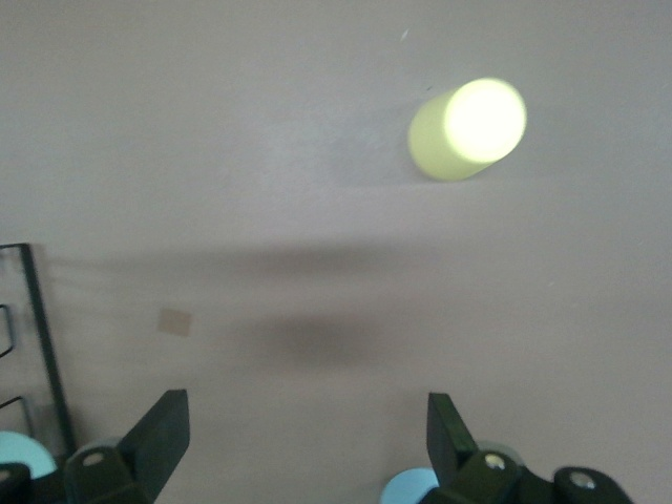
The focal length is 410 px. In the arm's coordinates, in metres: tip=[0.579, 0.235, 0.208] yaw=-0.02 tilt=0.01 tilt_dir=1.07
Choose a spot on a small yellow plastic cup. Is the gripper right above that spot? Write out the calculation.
Small yellow plastic cup: at (473, 125)
Spot straight below the gripper: (323, 293)
Gap right in the picture ≈ 0.106 m
Gap up in the picture ≈ 0.133 m
Picture right, in the arm's axes = (cos(yaw), sin(yaw)) = (cos(-0.02), sin(-0.02)) = (1.000, -0.020)
Picture up, in the arm's axes = (-sin(yaw), cos(yaw)) = (0.020, 1.000)
Move = gap right × picture right + gap up × picture up = 0.106 × (1.000, -0.020) + 0.133 × (0.020, 1.000) = (0.109, 0.131) m
Goal = tip + move = (0.579, 0.235) + (0.109, 0.131) = (0.688, 0.366) m
Distance to move = √(0.109² + 0.131²) = 0.170 m
Lined up (within 0.02 m)? 0.170 ≥ 0.02, so no
